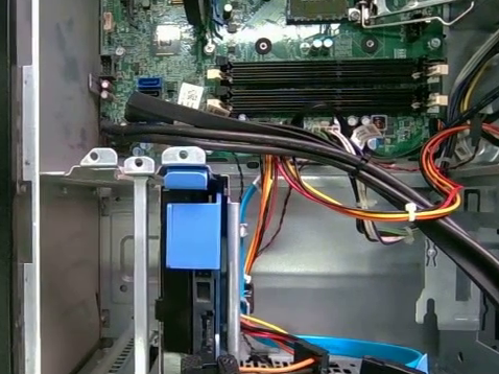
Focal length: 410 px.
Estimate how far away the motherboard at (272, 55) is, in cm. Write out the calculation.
Real span: about 24.5 cm
Endpoints: (101, 55), (445, 55)
Apparent span = 445 - 101 = 344 px
Depth = focal length * real span / apparent span = 410 * 24.5 / 344 = 29.2 cm
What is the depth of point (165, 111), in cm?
23.8
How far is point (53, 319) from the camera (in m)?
0.225
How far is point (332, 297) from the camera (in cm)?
31.2
